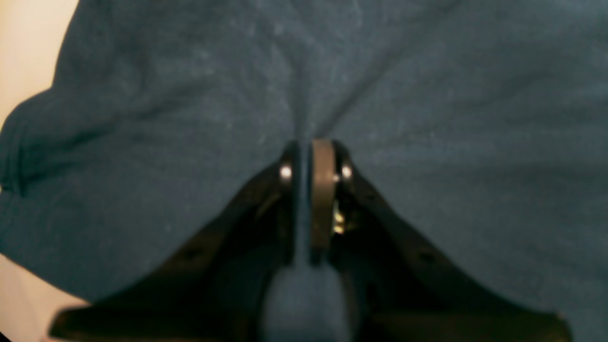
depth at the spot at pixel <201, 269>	57 mm
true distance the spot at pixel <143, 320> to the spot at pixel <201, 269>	17 mm
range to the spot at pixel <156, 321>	41 mm
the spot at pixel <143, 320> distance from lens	41 mm
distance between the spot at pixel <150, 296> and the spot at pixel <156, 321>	13 mm
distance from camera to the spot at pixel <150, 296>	52 mm
